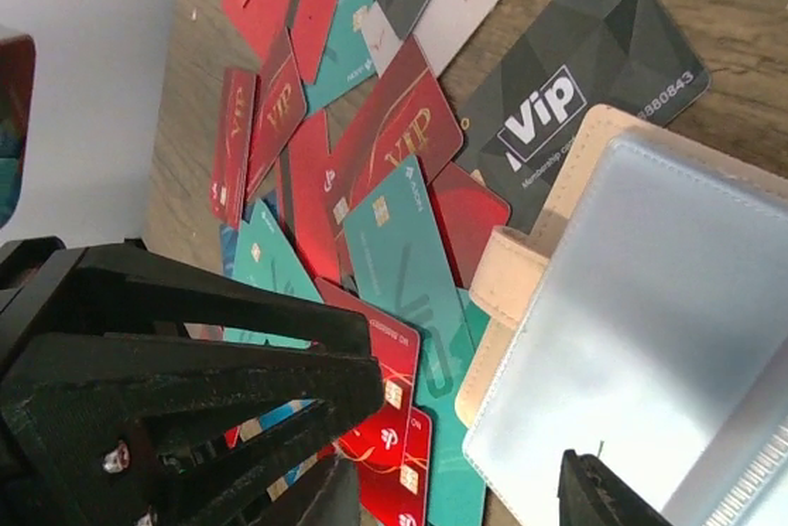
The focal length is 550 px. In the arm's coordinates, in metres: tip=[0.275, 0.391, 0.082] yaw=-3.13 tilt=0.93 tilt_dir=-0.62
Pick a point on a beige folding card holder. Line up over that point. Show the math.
Beige folding card holder: pixel (516, 256)
Where the gripper would land: (605, 446)
Error right in the picture: about -0.024 m
Error up in the picture: about 0.045 m
Picture right, in the arm's axes = (cos(yaw), sin(yaw)) = (cos(-3.13), sin(-3.13)) = (-1.000, -0.012)
Picture up, in the arm's axes = (-sin(yaw), cos(yaw)) = (0.012, -1.000)
Move = error right * picture right + error up * picture up = -0.024 * (-1.000, -0.012) + 0.045 * (0.012, -1.000) = (0.025, -0.045) m
New position = tip + move = (0.275, 0.391) + (0.025, -0.045) = (0.300, 0.346) m
Distance to move = sqrt(0.025^2 + (-0.045)^2) = 0.051 m
Lined up before moving (within 0.02 m)? 0.051 >= 0.02, so no
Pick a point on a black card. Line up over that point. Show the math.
Black card: pixel (603, 44)
Where the gripper would land: (605, 446)
Error right in the picture: about -0.007 m
Error up in the picture: about 0.102 m
Picture right, in the arm's axes = (cos(yaw), sin(yaw)) = (cos(-3.13), sin(-3.13)) = (-1.000, -0.012)
Picture up, in the arm's axes = (-sin(yaw), cos(yaw)) = (0.012, -1.000)
Move = error right * picture right + error up * picture up = -0.007 * (-1.000, -0.012) + 0.102 * (0.012, -1.000) = (0.008, -0.102) m
New position = tip + move = (0.275, 0.391) + (0.008, -0.102) = (0.283, 0.289) m
Distance to move = sqrt(0.008^2 + (-0.102)^2) = 0.102 m
Lined up before moving (within 0.02 m)? 0.102 >= 0.02, so no
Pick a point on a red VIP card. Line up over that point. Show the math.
Red VIP card: pixel (469, 209)
Where the gripper would land: (605, 446)
Error right in the picture: about -0.059 m
Error up in the picture: about 0.066 m
Picture right, in the arm's axes = (cos(yaw), sin(yaw)) = (cos(-3.13), sin(-3.13)) = (-1.000, -0.012)
Picture up, in the arm's axes = (-sin(yaw), cos(yaw)) = (0.012, -1.000)
Move = error right * picture right + error up * picture up = -0.059 * (-1.000, -0.012) + 0.066 * (0.012, -1.000) = (0.060, -0.065) m
New position = tip + move = (0.275, 0.391) + (0.060, -0.065) = (0.335, 0.326) m
Distance to move = sqrt(0.060^2 + (-0.065)^2) = 0.088 m
Lined up before moving (within 0.02 m)? 0.088 >= 0.02, so no
